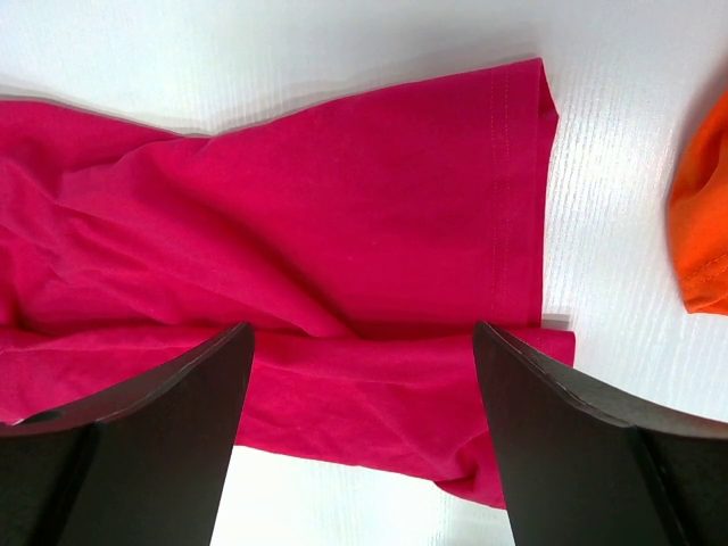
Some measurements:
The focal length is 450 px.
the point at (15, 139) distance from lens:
11.3 in
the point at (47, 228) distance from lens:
11.8 in
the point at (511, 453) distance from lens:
4.4 in
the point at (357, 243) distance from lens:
10.8 in
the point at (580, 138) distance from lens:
8.9 in
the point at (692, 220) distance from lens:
8.4 in
